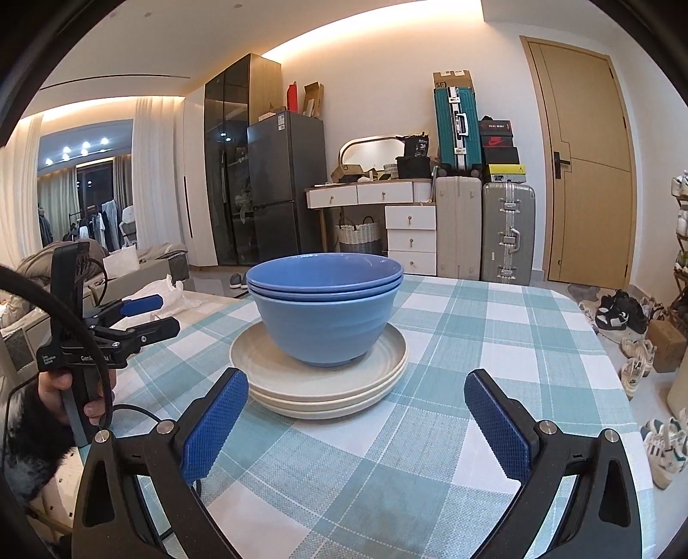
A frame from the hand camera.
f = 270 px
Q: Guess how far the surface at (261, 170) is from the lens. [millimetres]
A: Around 2214 millimetres
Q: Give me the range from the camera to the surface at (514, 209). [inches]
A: Around 58.1 inches
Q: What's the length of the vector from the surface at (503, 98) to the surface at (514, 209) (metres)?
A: Around 1.162 metres
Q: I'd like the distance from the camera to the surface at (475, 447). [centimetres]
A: Around 19.9 centimetres
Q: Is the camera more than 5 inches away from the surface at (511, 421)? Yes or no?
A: No
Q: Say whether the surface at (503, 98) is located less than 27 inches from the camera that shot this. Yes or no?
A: No
